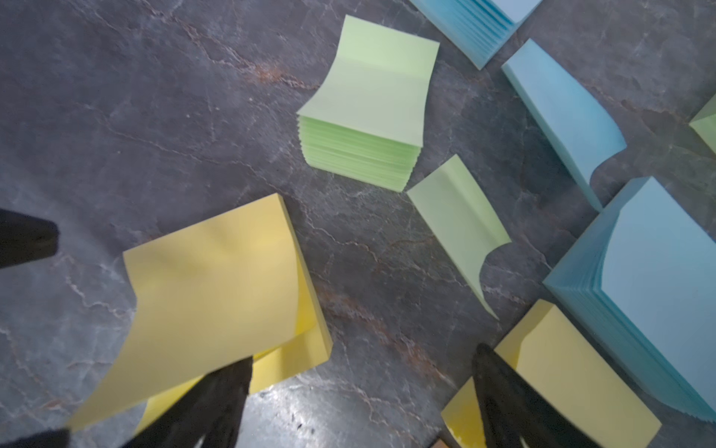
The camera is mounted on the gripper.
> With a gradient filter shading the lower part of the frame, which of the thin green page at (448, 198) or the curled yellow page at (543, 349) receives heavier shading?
the curled yellow page
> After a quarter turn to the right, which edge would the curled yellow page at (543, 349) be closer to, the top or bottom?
bottom
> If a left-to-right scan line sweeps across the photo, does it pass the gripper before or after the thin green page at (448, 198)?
before
